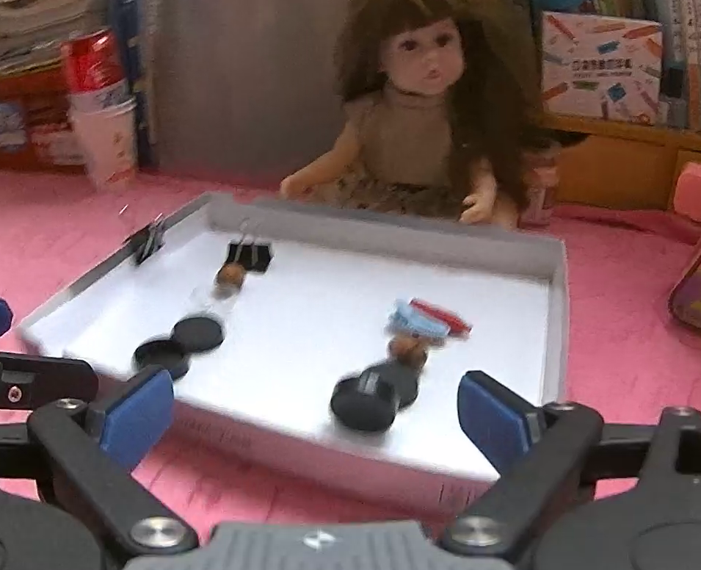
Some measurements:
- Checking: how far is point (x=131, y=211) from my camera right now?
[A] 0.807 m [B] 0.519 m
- B
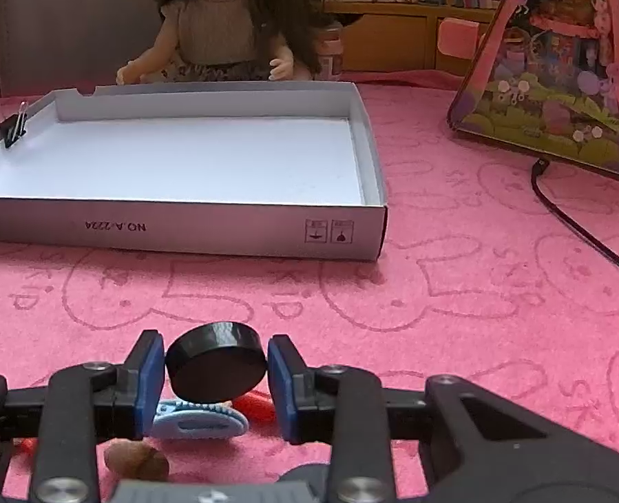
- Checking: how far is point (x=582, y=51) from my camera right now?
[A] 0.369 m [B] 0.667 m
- A
